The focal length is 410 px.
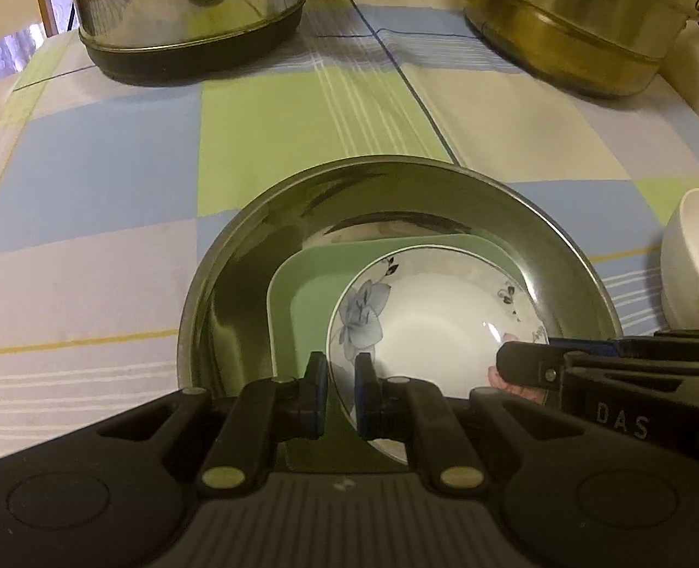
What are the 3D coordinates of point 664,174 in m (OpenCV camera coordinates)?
(0.306, -0.101, 0.296)

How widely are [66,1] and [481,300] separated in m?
1.466

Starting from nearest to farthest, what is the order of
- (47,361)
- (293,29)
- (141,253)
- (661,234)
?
(47,361), (141,253), (661,234), (293,29)

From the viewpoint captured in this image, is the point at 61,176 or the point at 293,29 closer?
the point at 61,176

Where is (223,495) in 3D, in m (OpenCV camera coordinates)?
(-0.020, 0.034, 0.057)

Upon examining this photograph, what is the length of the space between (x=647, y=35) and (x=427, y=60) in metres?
0.228

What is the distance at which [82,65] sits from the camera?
0.300 metres

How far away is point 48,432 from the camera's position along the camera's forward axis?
0.152m

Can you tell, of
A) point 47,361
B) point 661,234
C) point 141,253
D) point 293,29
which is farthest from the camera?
point 293,29

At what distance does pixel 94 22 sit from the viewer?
0.230 meters

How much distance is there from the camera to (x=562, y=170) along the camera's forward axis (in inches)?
10.86

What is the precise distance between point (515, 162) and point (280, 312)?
204mm

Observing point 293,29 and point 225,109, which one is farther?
point 293,29

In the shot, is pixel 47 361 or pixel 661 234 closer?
pixel 47 361

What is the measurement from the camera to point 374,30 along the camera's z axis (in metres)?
0.358

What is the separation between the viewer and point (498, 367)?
6.95 inches

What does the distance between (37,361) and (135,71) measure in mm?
240

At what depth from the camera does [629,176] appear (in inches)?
11.21

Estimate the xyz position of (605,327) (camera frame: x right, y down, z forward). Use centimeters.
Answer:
(13.4, 2.5, 18.2)

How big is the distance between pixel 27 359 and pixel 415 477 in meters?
0.213

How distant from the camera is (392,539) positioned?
1.92 inches

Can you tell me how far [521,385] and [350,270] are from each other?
0.100m

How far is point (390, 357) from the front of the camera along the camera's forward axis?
0.181 m
